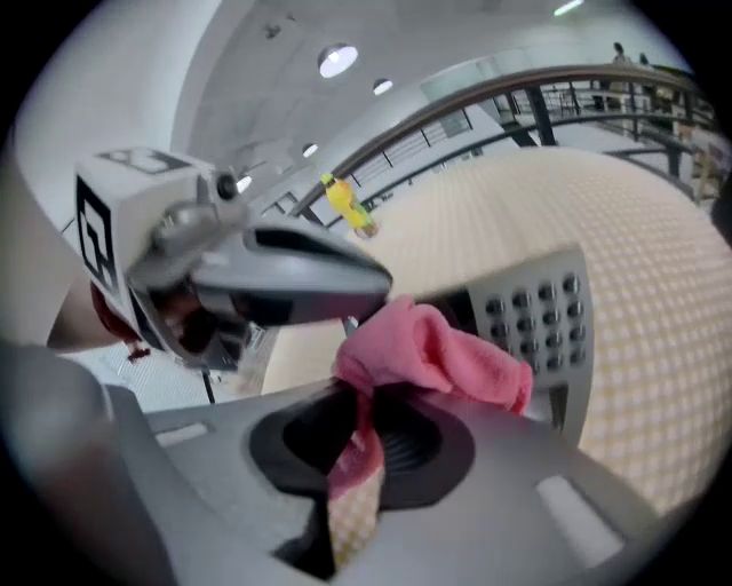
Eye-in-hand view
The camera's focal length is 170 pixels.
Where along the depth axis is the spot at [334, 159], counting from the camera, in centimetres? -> 538.6
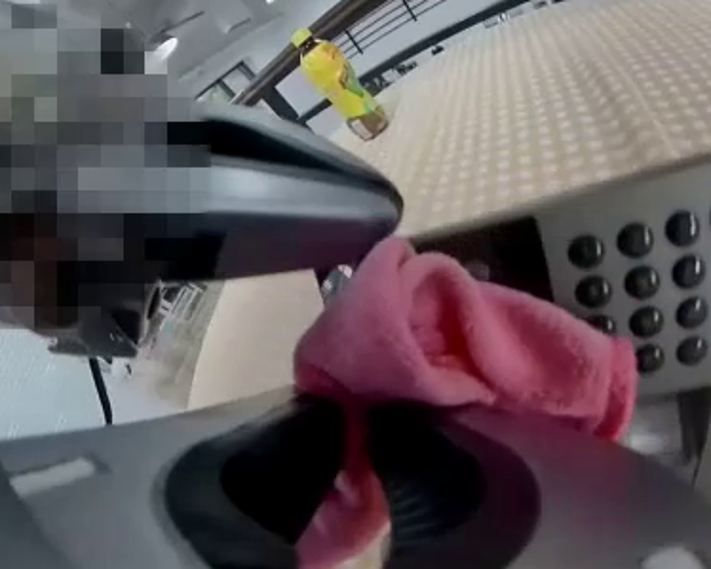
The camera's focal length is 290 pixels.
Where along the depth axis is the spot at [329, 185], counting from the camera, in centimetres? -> 8.6
